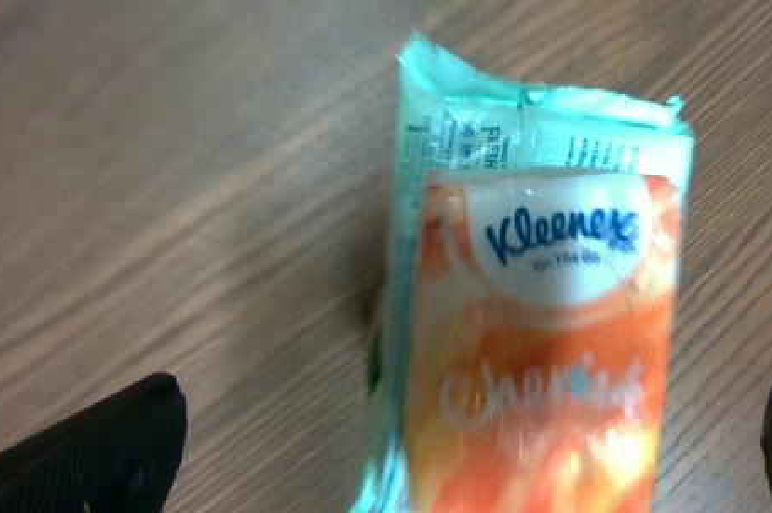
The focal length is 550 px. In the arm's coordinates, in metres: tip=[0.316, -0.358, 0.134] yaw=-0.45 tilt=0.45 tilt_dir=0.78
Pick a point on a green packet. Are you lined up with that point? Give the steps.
Green packet: pixel (483, 124)
Where the gripper would land: (452, 384)
Offset right in the picture ≈ 0.010 m
Offset up in the picture ≈ 0.054 m
Picture right, in the arm's axes = (cos(yaw), sin(yaw)) = (cos(-0.45), sin(-0.45)) = (0.900, -0.435)
Picture up, in the arm's axes = (-sin(yaw), cos(yaw)) = (0.435, 0.900)
Move = offset right * picture right + offset up * picture up = 0.010 * (0.900, -0.435) + 0.054 * (0.435, 0.900) = (0.032, 0.044) m
New position = tip + move = (0.316, -0.358) + (0.032, 0.044) = (0.348, -0.314) m
Length of the move = sqrt(0.032^2 + 0.044^2) = 0.054 m
Lined up (within 0.02 m)? 0.054 >= 0.02, so no
